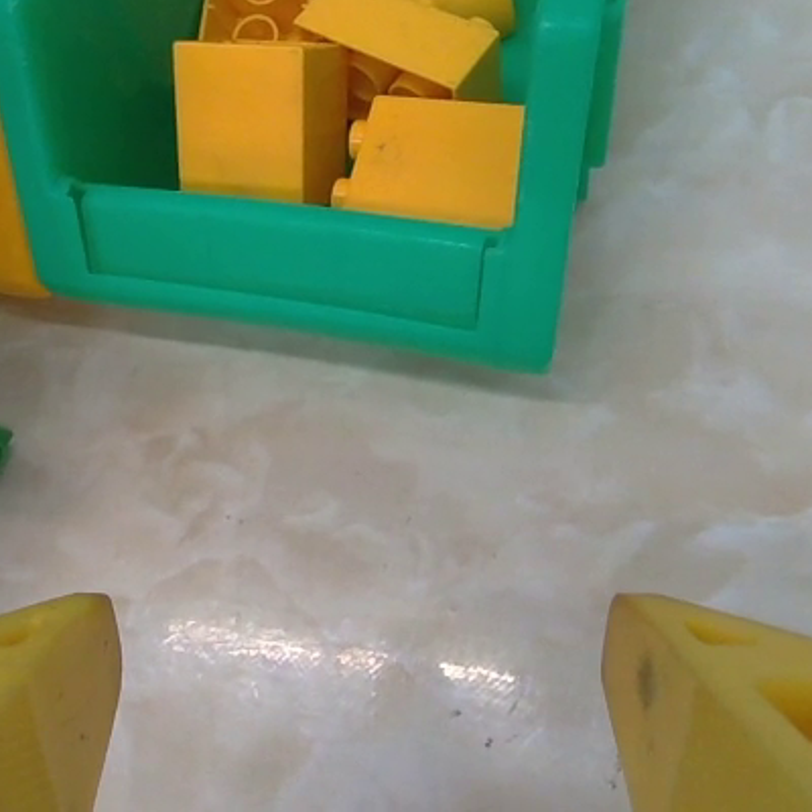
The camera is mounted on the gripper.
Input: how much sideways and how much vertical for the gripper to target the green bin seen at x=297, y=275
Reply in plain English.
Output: Needs 0.013 m left and 0.010 m up to point at the green bin seen at x=297, y=275.
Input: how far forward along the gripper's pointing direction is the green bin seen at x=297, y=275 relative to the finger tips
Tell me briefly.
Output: 0.089 m from the fingertips.
